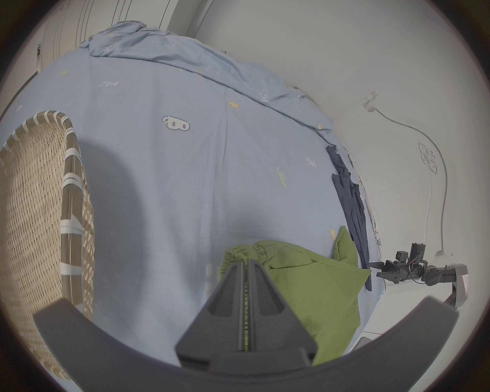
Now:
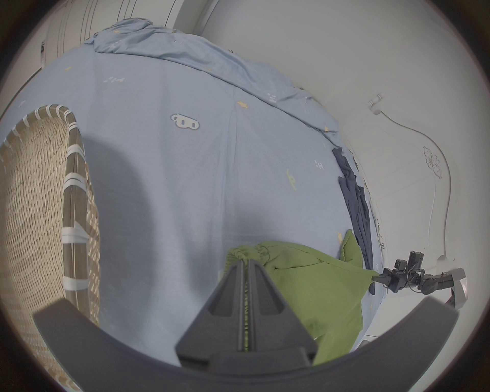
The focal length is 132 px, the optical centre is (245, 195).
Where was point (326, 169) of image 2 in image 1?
[318, 166]
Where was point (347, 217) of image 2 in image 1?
[341, 213]
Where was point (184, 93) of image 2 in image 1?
[176, 95]
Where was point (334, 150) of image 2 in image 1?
[328, 148]
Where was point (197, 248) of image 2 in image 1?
[186, 243]
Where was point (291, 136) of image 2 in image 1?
[283, 134]
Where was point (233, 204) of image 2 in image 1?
[221, 201]
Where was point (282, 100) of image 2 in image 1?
[274, 99]
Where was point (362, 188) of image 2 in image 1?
[357, 185]
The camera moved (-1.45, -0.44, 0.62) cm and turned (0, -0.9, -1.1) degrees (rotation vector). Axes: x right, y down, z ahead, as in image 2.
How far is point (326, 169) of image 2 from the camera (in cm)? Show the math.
Match in image 1: (318, 166)
Lens distortion: too large to triangulate
Depth by eye ~ 42.9 cm
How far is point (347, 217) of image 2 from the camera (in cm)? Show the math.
Match in image 1: (341, 213)
Lens distortion: too large to triangulate
Depth by eye ~ 39.1 cm
